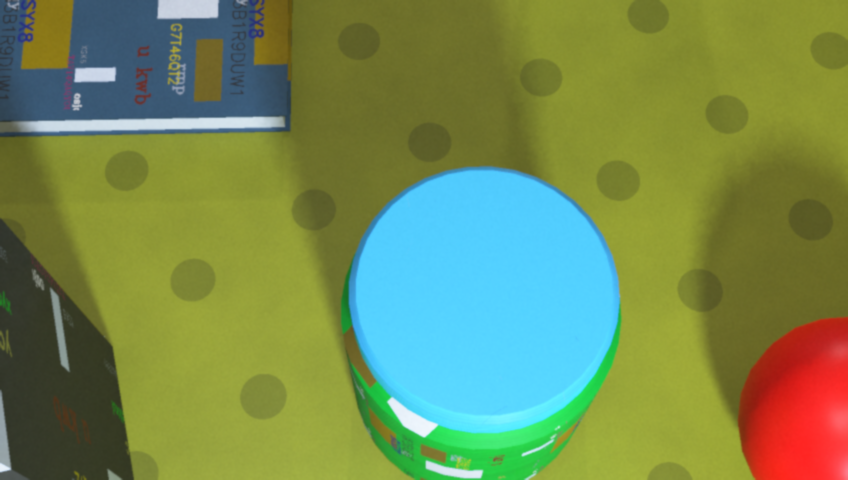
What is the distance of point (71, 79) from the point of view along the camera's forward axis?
0.472 m

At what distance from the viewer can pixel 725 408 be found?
17.50 inches

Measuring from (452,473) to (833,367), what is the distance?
12.2cm

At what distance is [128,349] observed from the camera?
451 mm

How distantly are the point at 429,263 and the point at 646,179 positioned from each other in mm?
153

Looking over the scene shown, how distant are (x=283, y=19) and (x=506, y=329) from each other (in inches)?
7.57

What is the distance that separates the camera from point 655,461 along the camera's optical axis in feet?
1.437

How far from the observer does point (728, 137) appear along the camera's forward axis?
18.91 inches

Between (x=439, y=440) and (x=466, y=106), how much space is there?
17.2 cm

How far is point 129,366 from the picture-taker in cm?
44.9

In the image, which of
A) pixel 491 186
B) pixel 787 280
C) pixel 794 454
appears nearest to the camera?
pixel 491 186

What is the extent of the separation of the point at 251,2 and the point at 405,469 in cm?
18.9

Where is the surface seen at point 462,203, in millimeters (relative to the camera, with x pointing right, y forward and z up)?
(11, 354, 10)

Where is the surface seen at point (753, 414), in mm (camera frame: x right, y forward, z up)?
(105, 401, -56)

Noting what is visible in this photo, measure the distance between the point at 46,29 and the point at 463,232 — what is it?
8.48 inches

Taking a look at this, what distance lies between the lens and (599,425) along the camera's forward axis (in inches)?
17.41

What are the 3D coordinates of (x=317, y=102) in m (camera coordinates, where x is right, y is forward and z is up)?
(-0.041, 0.485, 0.053)

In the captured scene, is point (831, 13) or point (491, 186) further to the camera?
point (831, 13)

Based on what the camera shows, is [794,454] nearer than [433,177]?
No

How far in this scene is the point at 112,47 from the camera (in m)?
0.476

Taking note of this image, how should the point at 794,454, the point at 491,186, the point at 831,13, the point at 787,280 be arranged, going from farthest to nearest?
the point at 831,13, the point at 787,280, the point at 794,454, the point at 491,186

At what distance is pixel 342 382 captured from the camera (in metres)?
0.447

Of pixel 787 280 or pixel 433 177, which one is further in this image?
pixel 787 280
